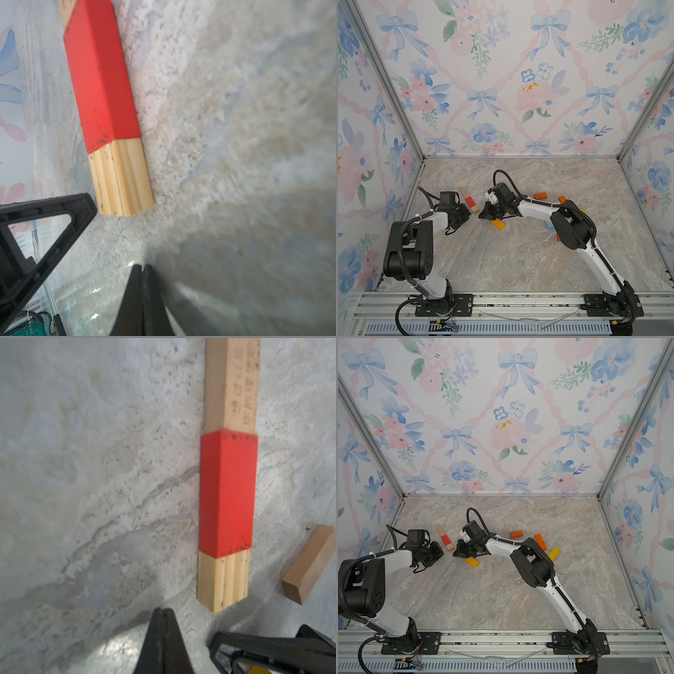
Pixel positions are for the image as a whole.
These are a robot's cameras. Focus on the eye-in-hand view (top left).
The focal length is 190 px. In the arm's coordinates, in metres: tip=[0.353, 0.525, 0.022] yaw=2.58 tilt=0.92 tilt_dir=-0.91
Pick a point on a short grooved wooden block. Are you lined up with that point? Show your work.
Short grooved wooden block: at (121, 177)
Where the gripper would land, going straight down: (148, 273)
Gap right in the image ≈ 0.002 m
Gap up in the image ≈ 0.050 m
Image right, in the arm's axes = (cos(yaw), sin(yaw)) = (cos(2.58), sin(2.58)) = (-0.846, 0.533)
Image up, in the arm's axes = (-sin(yaw), cos(yaw)) = (-0.533, -0.846)
Move = gap right · image right + gap up · image up = 0.002 · (-0.846, 0.533) + 0.050 · (-0.533, -0.846) = (-0.028, -0.041) m
New position = tip + move = (0.353, 0.525) + (-0.028, -0.041) = (0.325, 0.484) m
Length of the move = √((-0.028)² + (-0.041)²) = 0.050 m
Lined up (within 0.02 m)? 0.050 ≥ 0.02, so no
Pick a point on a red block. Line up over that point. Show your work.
Red block: at (101, 78)
Where the gripper would land, going straight down: (148, 273)
Gap right in the image ≈ -0.009 m
Gap up in the image ≈ 0.087 m
Image right, in the arm's axes = (cos(yaw), sin(yaw)) = (cos(2.58), sin(2.58)) = (-0.846, 0.533)
Image up, in the arm's axes = (-sin(yaw), cos(yaw)) = (-0.533, -0.846)
Move = gap right · image right + gap up · image up = -0.009 · (-0.846, 0.533) + 0.087 · (-0.533, -0.846) = (-0.039, -0.078) m
New position = tip + move = (0.353, 0.525) + (-0.039, -0.078) = (0.314, 0.447) m
Length of the move = √((-0.039)² + (-0.078)²) = 0.087 m
Lined up to begin with (within 0.02 m)? 0.087 ≥ 0.02, so no
